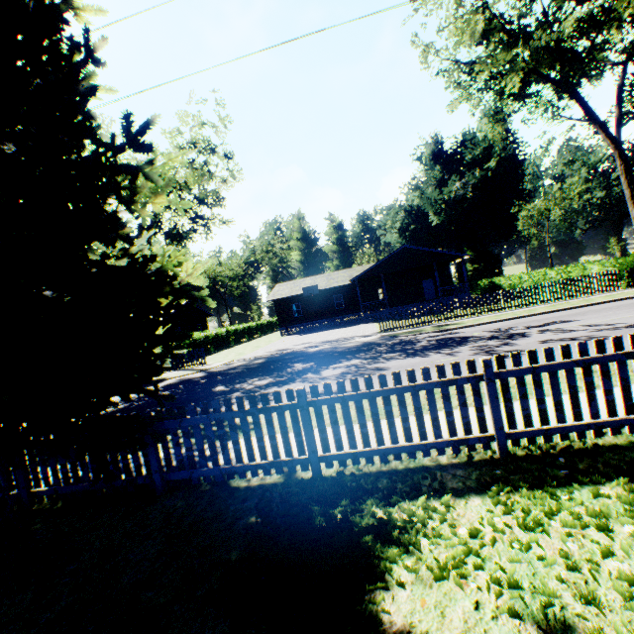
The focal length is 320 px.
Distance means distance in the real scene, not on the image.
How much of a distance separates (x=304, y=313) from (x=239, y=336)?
11.4 meters

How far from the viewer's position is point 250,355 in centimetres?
2347

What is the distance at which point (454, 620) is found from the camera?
2.24 metres

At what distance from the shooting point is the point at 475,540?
2.88 meters

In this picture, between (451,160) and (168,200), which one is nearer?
(168,200)

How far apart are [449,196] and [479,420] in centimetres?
4153

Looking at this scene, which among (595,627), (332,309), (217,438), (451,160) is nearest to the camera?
(595,627)

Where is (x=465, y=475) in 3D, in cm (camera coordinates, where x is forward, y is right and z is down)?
(387, 181, 194)

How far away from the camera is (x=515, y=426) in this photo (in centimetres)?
414

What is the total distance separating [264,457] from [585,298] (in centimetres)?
1975

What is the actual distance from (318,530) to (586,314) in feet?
48.2

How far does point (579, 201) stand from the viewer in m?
73.4

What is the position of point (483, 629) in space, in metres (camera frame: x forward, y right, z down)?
(2.14, 1.13, 2.11)

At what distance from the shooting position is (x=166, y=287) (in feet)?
17.0

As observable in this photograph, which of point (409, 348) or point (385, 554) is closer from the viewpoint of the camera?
point (385, 554)

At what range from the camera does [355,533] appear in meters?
3.24

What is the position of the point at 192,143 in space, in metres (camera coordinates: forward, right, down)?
(24.36, -9.55, -13.36)

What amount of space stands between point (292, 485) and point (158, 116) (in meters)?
5.10

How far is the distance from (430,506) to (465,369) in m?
5.82

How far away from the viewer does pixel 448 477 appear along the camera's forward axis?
389 cm

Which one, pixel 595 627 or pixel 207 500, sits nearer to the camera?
pixel 595 627

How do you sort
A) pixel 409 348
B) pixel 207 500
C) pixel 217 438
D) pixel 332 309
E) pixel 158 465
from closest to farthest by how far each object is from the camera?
pixel 207 500
pixel 158 465
pixel 217 438
pixel 409 348
pixel 332 309

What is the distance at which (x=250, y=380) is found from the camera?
1302 centimetres
